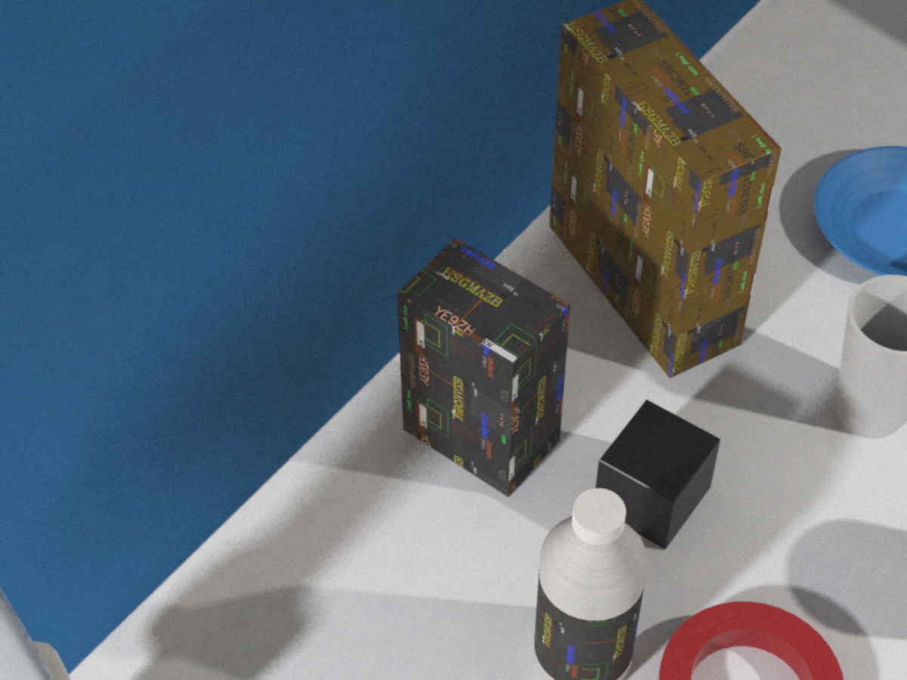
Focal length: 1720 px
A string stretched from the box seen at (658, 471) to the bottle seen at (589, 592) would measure 0.16m.
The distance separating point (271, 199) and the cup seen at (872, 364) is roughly 1.26m.
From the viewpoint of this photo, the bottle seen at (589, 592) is 1.00m away.
